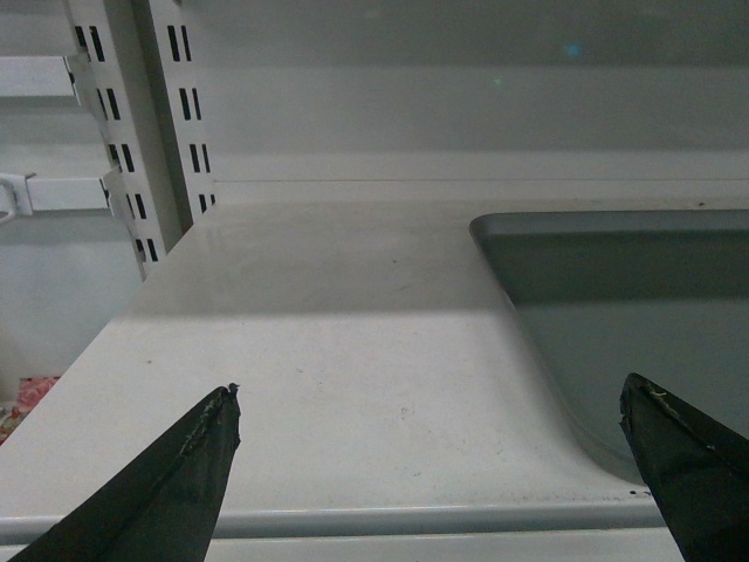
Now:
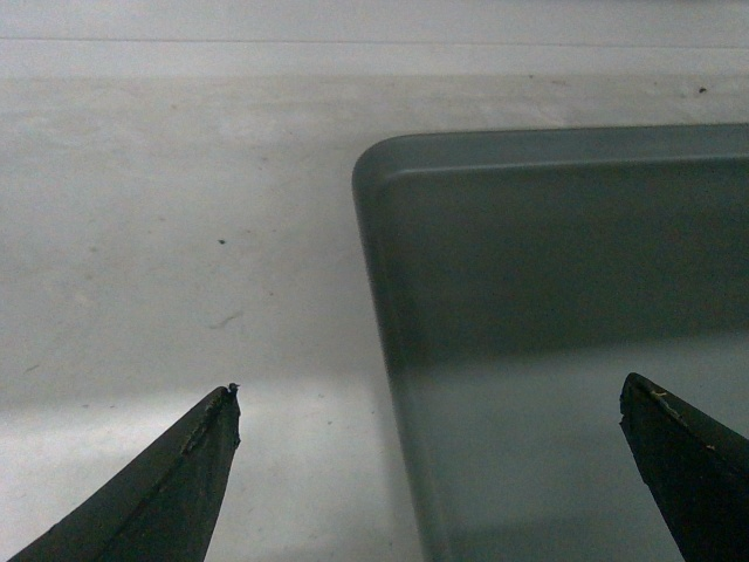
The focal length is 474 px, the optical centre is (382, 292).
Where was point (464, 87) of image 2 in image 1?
[532, 205]
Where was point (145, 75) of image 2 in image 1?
[336, 199]
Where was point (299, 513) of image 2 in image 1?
[455, 351]
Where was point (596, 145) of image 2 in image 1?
[622, 224]
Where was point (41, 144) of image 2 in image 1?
[285, 226]
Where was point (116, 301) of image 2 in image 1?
[341, 280]
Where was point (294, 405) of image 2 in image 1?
[446, 317]
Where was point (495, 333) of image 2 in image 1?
[561, 295]
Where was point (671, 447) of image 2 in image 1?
on the gripper
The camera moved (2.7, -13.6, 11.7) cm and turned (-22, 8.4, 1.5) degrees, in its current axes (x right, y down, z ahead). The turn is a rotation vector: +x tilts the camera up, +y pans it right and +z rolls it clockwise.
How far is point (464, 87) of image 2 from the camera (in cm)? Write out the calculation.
Match in image 1: (532, 205)
Lens distortion: small
Corrected for the turn = (532, 205) rotated by (22, -8.4, -1.5) degrees = (470, -5)
Disparity in y = -5 - 87 = -92 px
Pixels from centre = -5 - 292 = -297 px
Depth = (focal length * move down - pixels from centre * move ahead) / disparity = (474 * (-13.6) - (-297) * 11.7) / (-92) = (-6446.4 - (-3474.9)) / (-92) = -2971.5 / (-92) = 32.3 cm
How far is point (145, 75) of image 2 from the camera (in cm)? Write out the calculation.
Match in image 1: (336, 199)
Lens distortion: small
Corrected for the turn = (336, 199) rotated by (22, -8.4, -1.5) degrees = (243, -21)
Disparity in x = 243 - 145 = 98 px
Pixels from centre = 243 - 382 = -139 px
Depth = (focal length * move right - pixels from centre * move ahead) / disparity = (474 * 2.7 - (-139) * 11.7) / 98 = (1279.8 - (-1626.3)) / 98 = 2906.1 / 98 = 29.7 cm
